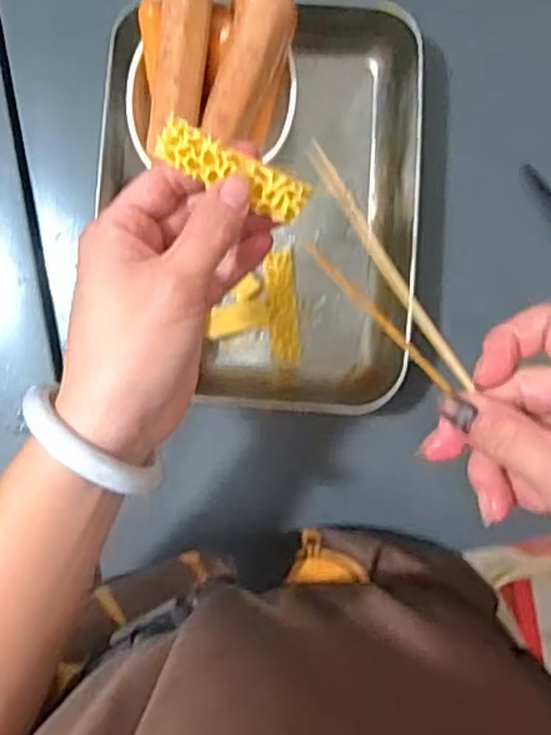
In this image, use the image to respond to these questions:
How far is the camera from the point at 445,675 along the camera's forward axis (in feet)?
0.954

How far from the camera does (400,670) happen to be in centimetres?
28.6

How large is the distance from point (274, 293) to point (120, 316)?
19.7 centimetres

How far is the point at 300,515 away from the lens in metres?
0.485

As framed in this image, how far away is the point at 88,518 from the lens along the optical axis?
0.305 meters

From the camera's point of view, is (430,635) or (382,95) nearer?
(430,635)

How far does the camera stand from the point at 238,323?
47.3 cm

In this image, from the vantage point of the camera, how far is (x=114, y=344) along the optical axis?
28.7 cm

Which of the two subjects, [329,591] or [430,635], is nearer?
[430,635]

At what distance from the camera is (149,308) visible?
0.284m

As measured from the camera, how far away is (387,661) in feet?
0.954

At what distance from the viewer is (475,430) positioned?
302 mm

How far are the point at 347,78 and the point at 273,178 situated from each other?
21.1 centimetres

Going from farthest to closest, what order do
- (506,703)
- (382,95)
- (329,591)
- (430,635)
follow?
(382,95)
(329,591)
(430,635)
(506,703)

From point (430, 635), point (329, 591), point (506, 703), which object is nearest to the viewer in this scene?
point (506, 703)

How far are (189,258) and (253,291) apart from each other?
0.614 feet

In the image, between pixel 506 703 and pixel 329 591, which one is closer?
pixel 506 703

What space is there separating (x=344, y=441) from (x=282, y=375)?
5.9 cm

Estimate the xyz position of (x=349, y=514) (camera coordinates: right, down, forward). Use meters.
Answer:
(0.046, 0.092, 0.491)

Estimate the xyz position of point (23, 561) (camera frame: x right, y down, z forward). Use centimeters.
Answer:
(-10.2, 7.6, 29.6)

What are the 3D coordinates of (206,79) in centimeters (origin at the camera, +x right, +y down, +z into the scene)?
(-4.1, -17.1, 40.7)

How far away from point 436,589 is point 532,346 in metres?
0.152

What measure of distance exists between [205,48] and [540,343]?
243mm
